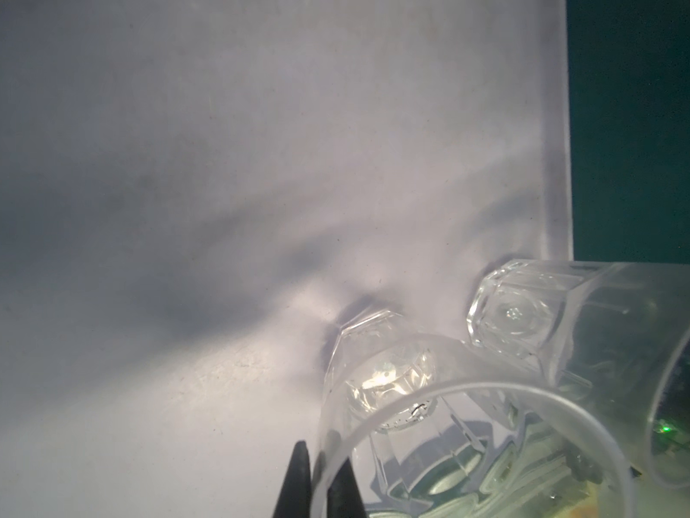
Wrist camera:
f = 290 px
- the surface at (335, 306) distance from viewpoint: 15.1 centimetres.
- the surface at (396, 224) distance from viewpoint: 15.7 centimetres.
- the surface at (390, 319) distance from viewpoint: 16.4 centimetres.
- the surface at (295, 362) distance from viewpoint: 14.6 centimetres.
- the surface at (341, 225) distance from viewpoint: 14.5 centimetres.
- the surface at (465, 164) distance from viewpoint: 16.8 centimetres.
